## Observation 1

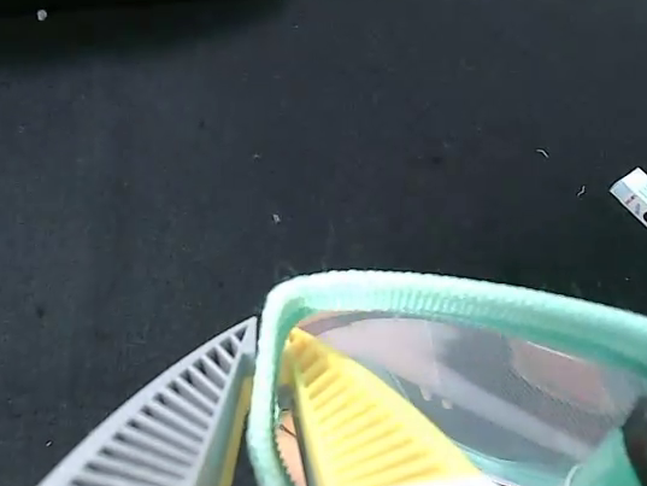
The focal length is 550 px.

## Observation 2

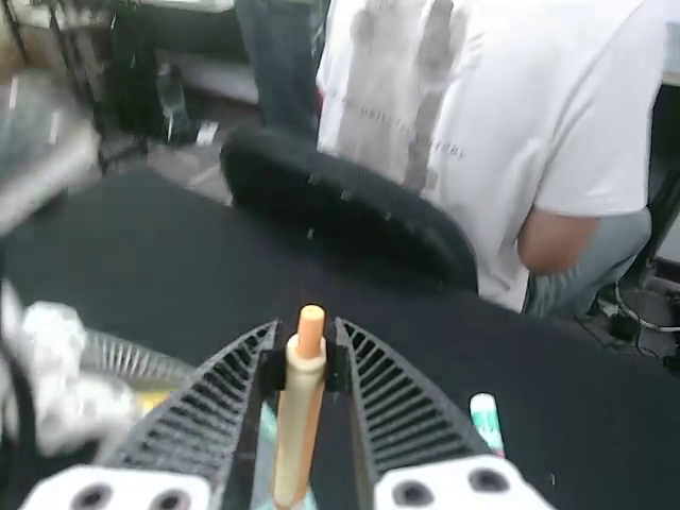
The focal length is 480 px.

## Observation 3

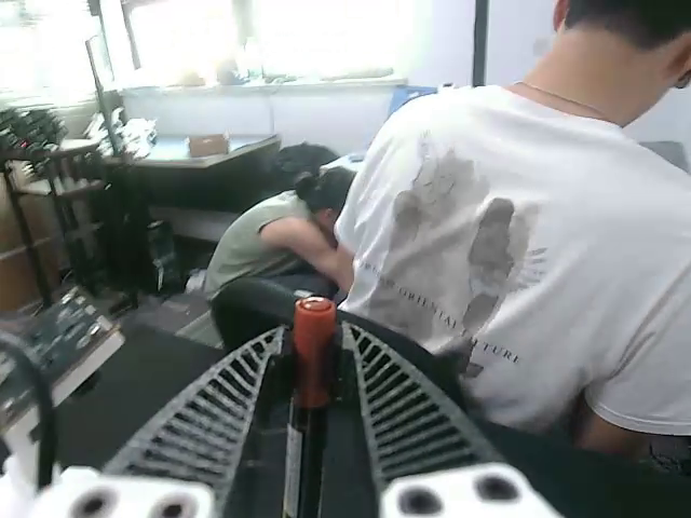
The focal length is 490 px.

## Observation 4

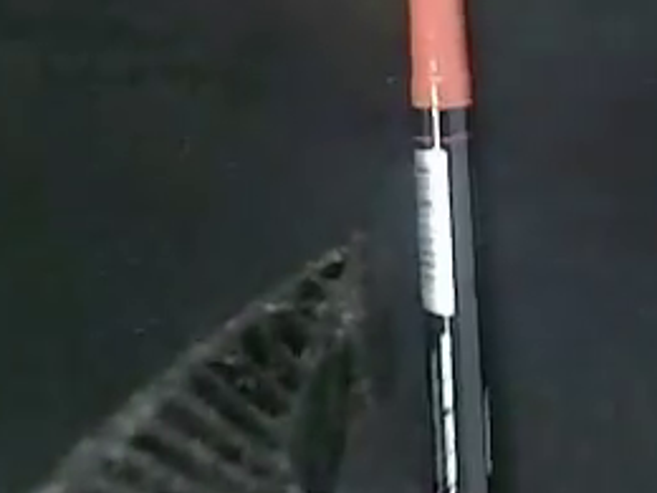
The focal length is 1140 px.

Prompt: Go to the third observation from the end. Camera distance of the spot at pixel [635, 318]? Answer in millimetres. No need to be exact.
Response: 1297 mm

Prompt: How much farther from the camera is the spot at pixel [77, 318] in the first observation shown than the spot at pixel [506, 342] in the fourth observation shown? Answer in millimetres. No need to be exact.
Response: 49 mm

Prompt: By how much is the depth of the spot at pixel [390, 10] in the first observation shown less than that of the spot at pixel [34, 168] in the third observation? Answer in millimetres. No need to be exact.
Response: 2194 mm

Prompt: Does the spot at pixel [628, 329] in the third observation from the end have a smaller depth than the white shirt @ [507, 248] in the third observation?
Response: no

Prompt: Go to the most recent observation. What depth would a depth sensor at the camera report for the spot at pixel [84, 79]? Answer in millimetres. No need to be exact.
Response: 198 mm

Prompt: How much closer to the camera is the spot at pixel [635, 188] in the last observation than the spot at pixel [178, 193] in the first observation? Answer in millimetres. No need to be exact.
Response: 73 mm

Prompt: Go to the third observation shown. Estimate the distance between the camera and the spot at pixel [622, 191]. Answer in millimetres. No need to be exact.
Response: 459 mm

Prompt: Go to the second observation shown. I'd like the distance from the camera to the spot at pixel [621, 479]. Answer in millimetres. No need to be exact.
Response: 367 mm

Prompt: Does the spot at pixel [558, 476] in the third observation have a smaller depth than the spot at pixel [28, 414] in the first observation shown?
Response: no

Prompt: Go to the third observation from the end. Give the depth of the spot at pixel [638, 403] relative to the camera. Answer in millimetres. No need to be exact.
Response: 417 mm

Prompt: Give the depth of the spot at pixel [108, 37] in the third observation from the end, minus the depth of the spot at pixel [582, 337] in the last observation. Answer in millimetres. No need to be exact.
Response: 2072 mm

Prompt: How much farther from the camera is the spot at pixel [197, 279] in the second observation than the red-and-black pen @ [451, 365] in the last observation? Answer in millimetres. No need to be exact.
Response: 330 mm

